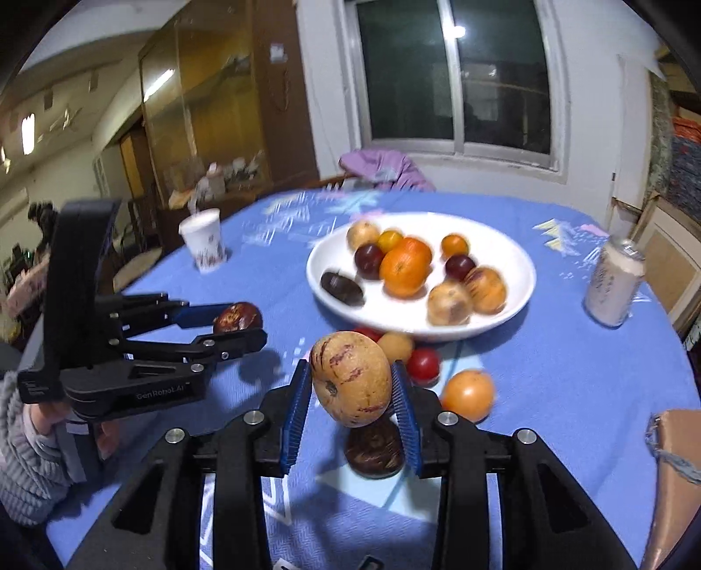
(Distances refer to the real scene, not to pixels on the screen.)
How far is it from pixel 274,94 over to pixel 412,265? Roughly 126.3 centimetres in a straight line.
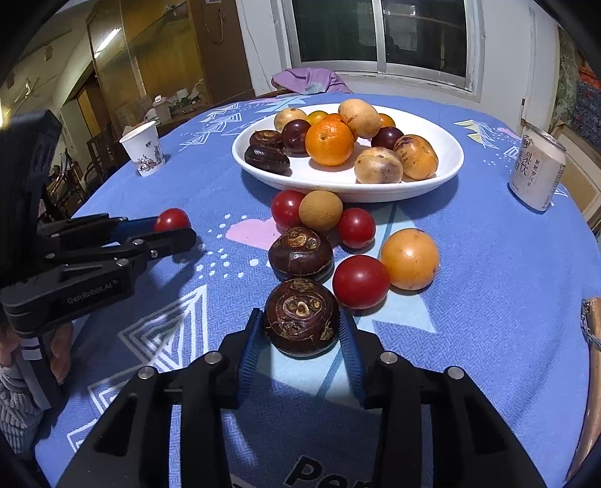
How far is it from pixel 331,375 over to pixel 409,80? Roughly 141.8 centimetres in a straight line.
